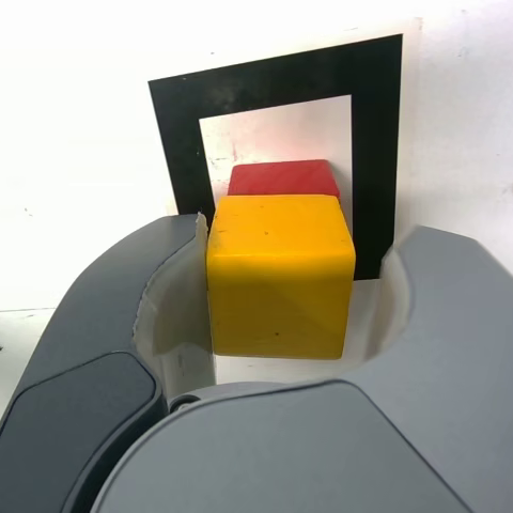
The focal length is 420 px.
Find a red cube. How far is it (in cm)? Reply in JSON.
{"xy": [283, 176], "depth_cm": 16.8}
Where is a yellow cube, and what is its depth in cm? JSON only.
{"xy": [279, 276], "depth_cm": 11.9}
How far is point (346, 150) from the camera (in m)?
0.174
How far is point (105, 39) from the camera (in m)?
0.165
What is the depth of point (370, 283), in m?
0.207
